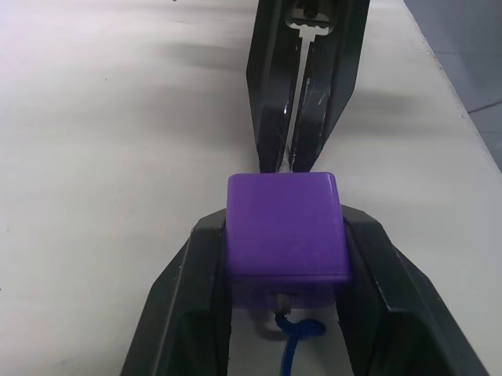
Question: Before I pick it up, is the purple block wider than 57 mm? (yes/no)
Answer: no

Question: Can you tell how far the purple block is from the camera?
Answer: 71 mm

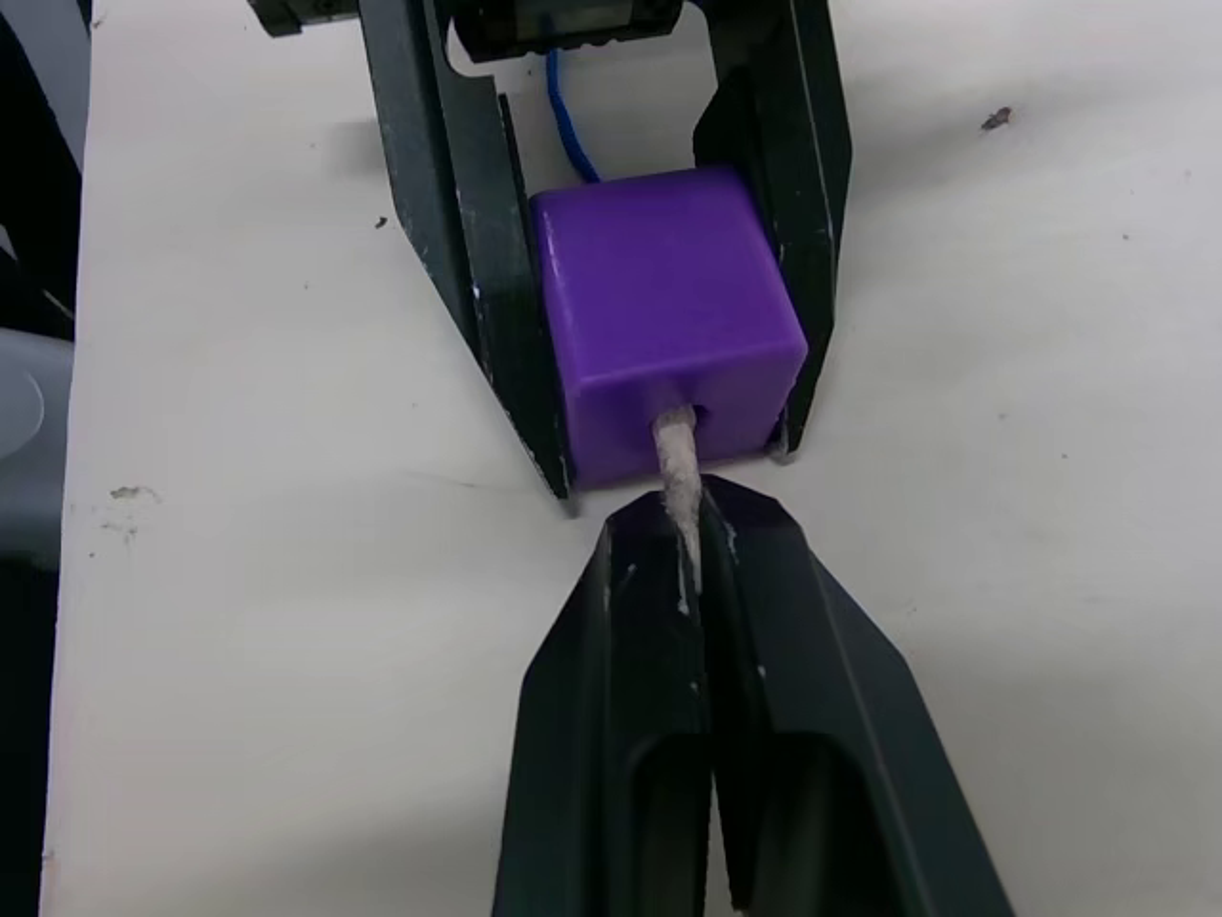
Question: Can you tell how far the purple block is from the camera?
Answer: 94 mm

